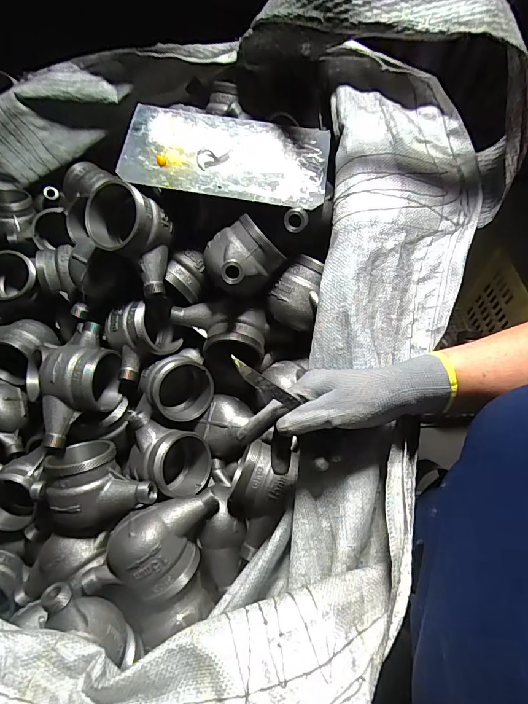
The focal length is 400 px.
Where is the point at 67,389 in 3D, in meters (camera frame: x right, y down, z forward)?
(-0.239, 0.045, 0.482)

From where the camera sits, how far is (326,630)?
0.286 meters

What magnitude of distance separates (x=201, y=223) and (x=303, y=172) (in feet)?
0.455

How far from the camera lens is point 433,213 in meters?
0.452

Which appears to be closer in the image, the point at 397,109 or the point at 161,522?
the point at 161,522

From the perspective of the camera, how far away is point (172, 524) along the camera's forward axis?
44.3cm

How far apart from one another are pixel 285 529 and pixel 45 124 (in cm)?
76.9

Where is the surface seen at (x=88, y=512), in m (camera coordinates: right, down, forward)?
(-0.202, 0.184, 0.454)

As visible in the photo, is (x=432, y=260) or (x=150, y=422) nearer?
(x=432, y=260)

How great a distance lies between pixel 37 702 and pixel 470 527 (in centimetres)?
28.8

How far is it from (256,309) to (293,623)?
34.4cm

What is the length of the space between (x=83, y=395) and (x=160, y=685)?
31.4 centimetres

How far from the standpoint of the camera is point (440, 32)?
0.348m

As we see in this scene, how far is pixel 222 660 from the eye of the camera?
26.6 cm

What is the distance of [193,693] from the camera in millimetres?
262

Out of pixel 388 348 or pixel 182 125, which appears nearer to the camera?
pixel 388 348

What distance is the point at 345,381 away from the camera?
346 mm

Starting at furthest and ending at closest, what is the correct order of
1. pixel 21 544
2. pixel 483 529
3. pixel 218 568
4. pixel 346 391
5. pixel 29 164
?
pixel 29 164, pixel 21 544, pixel 218 568, pixel 346 391, pixel 483 529

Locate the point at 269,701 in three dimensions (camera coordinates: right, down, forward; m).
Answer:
(0.004, 0.225, 0.255)

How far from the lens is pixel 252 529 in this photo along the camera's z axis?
46.8 centimetres

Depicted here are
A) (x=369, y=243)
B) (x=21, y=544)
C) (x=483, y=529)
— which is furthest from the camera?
(x=21, y=544)

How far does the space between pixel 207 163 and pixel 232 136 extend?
2.20 inches

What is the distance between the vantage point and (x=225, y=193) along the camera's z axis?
0.462m
